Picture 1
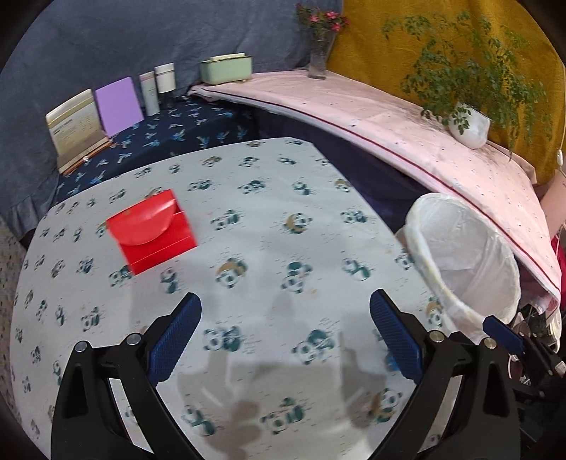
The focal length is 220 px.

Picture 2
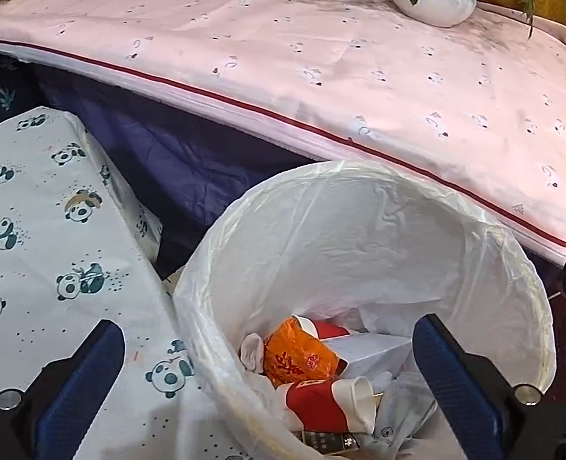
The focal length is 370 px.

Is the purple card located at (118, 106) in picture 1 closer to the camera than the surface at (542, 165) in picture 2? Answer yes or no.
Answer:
no
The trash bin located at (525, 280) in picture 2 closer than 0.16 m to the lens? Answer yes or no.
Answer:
no
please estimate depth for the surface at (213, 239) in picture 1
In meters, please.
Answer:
0.248 m
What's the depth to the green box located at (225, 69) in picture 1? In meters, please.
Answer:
0.647 m
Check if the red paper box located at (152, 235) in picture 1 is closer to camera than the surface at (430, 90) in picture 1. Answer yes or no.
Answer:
yes
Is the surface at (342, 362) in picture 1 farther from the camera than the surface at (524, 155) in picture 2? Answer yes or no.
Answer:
no
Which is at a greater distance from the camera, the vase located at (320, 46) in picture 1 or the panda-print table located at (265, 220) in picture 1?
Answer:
the vase
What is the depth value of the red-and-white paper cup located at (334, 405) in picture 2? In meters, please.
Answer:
0.300 m
